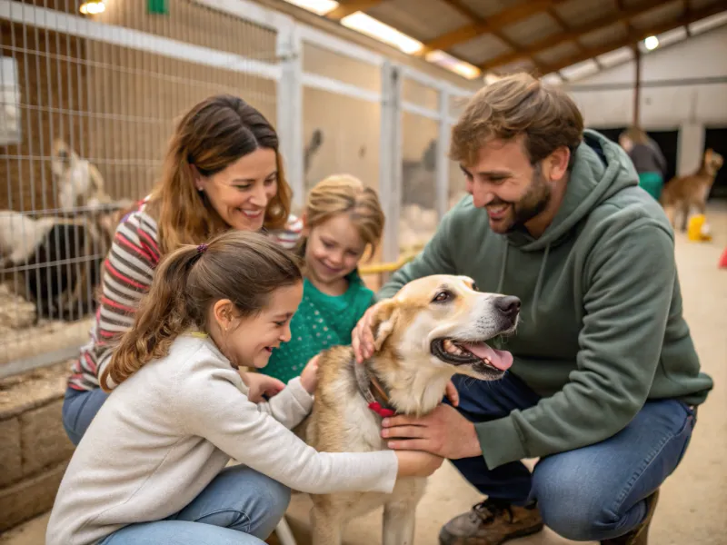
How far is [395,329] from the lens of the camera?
174cm

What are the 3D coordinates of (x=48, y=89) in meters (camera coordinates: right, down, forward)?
(-1.33, -0.77, 2.50)

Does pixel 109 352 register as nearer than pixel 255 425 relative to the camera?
No

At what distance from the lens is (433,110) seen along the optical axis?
6484mm

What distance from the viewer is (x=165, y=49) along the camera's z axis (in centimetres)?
289

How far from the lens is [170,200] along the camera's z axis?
1976mm

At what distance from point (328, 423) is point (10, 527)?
4.64 feet

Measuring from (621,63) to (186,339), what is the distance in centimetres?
1807

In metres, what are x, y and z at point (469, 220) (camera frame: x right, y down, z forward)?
(0.43, -0.21, 2.38)

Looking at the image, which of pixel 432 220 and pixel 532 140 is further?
pixel 432 220

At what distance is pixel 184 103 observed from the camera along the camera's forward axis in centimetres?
316

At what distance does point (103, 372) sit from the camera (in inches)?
65.1

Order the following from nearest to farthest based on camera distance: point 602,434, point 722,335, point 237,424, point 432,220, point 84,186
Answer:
point 237,424, point 602,434, point 84,186, point 722,335, point 432,220

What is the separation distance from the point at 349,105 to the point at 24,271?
9.95ft

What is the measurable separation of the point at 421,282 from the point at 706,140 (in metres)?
17.8

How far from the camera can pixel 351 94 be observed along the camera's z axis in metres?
4.92

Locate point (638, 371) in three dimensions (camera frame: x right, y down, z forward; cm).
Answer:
(79, 29, 171)

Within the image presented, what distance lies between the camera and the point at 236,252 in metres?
1.51

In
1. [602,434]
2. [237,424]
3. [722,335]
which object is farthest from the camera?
[722,335]

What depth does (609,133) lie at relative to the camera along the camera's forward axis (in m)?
16.8

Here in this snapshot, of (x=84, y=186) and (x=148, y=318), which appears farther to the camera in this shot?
(x=84, y=186)

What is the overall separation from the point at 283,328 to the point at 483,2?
917 centimetres

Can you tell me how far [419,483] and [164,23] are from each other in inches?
95.4
